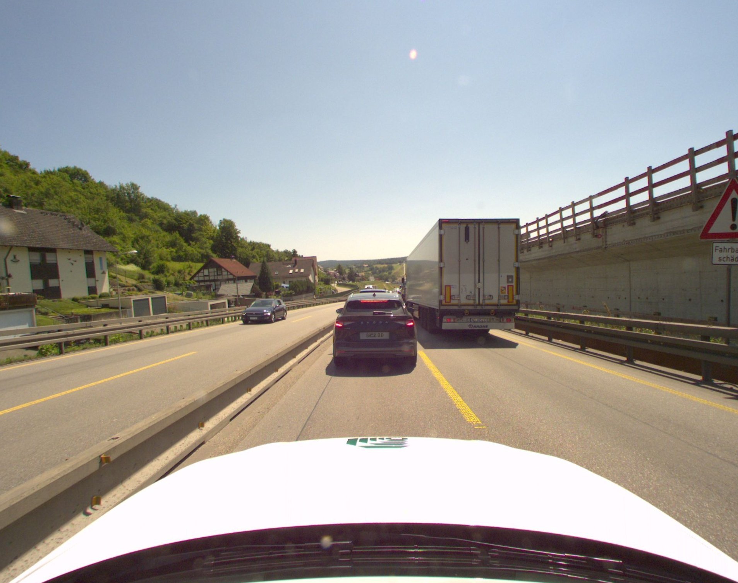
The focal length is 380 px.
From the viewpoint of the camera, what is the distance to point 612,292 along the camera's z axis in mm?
16123

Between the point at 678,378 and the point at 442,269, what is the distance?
6475mm

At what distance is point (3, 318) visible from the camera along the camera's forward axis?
94.6ft

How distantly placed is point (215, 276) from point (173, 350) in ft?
231

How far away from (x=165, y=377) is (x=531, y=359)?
791 centimetres

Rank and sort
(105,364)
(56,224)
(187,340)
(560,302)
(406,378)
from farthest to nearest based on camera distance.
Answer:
(56,224) > (560,302) > (187,340) > (105,364) > (406,378)

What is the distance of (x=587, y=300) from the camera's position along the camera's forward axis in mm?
18170

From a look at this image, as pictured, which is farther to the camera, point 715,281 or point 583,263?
point 583,263

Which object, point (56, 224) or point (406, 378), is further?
point (56, 224)

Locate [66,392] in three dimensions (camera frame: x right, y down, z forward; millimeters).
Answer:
(-5199, 1721, 6510)

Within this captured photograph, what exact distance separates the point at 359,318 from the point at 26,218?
169 feet

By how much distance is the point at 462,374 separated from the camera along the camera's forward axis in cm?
716

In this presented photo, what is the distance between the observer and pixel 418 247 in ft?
60.0

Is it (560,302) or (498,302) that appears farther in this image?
(560,302)

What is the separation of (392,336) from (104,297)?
49.0 meters

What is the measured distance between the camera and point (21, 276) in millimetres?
37497

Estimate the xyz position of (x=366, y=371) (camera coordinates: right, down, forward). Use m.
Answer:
(-0.04, 1.58, 7.48)

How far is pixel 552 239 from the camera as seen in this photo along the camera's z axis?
19052 mm

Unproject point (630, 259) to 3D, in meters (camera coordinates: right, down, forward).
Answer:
(10.41, -1.24, 14.82)

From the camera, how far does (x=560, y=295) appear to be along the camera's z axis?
2087 cm

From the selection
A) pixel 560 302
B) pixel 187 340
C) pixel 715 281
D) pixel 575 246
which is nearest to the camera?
pixel 715 281

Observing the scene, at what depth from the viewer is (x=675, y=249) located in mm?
12259

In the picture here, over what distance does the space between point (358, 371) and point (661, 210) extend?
11188 millimetres
